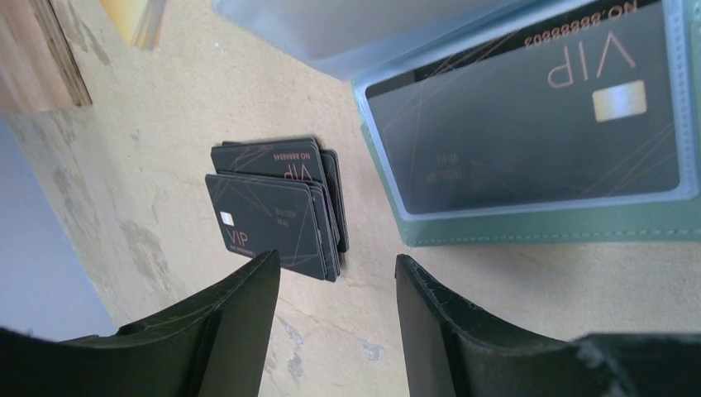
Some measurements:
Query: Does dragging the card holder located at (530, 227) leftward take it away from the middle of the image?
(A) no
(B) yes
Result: (A) no
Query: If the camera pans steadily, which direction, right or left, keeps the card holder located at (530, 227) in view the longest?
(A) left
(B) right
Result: (B) right
